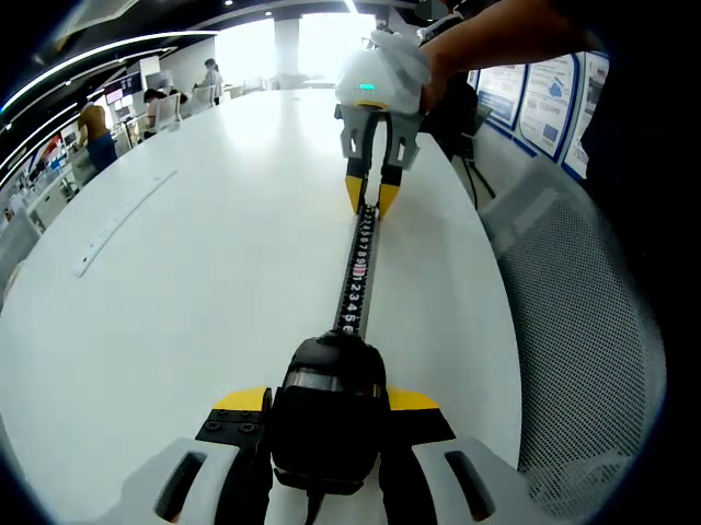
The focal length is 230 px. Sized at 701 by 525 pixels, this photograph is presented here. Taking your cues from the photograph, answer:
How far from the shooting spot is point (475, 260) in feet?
0.80

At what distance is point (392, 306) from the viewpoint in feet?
0.65

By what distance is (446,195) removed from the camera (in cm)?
33.4

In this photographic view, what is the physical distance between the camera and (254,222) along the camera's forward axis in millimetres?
260

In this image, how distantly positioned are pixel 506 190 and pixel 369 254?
0.26m

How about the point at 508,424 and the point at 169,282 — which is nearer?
the point at 508,424

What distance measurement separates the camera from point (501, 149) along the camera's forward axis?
1620 mm

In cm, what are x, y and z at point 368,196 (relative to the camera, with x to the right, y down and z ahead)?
(4.3, -11.2, 30.7)

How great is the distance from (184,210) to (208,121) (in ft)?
2.36

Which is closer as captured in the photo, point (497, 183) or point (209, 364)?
point (209, 364)

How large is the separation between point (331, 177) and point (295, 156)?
111mm

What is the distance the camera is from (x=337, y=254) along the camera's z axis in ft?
0.77

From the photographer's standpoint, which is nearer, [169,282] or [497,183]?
[169,282]

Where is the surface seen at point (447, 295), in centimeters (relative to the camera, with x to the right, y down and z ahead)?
(10.8, 1.9, 21.0)

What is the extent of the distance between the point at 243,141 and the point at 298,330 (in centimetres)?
49.8

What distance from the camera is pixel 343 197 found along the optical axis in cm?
30.2

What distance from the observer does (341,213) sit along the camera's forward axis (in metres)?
0.28
